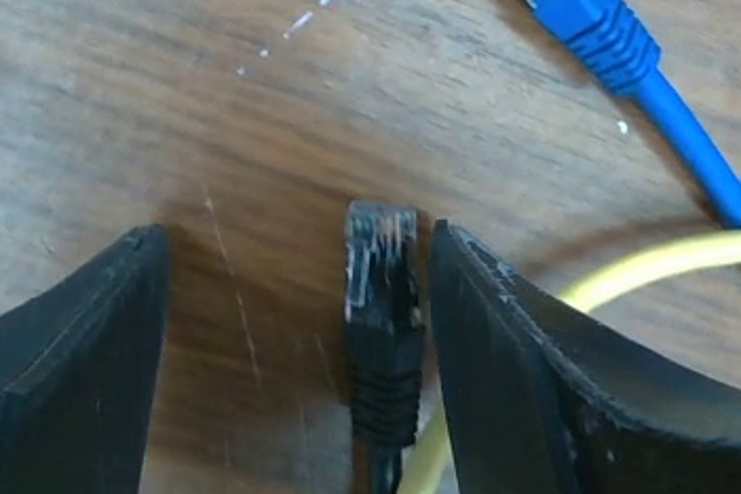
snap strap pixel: Not in this picture.
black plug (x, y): x=385, y=283
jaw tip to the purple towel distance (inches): Purple towel not found.
